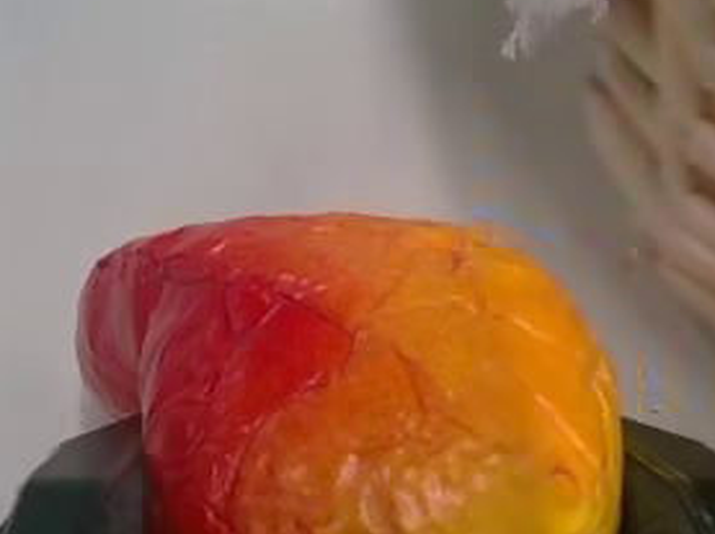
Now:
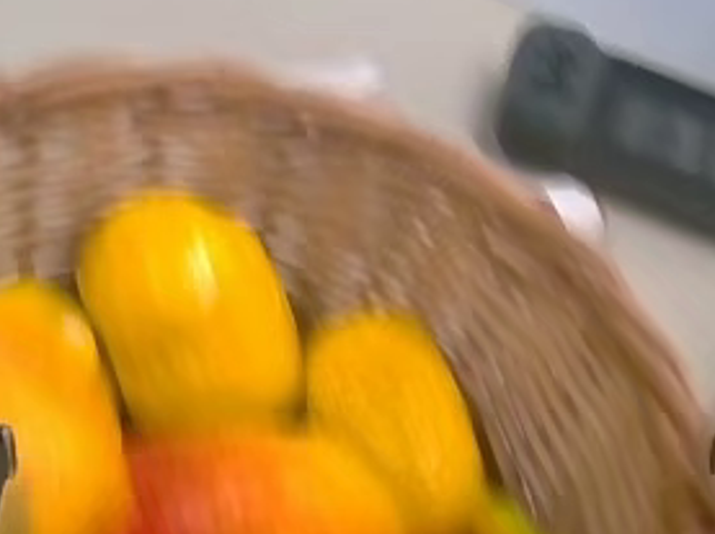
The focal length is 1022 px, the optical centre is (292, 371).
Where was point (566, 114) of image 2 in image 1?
out of view
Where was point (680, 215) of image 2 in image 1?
out of view
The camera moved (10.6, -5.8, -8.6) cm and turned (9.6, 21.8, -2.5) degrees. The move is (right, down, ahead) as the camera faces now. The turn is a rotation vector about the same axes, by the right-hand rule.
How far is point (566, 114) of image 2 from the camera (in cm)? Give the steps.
In image 1: out of view, so can't triangulate
Estimated depth: about 42.5 cm
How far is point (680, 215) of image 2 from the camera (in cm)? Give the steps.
In image 1: out of view, so can't triangulate
Estimated depth: about 41.7 cm
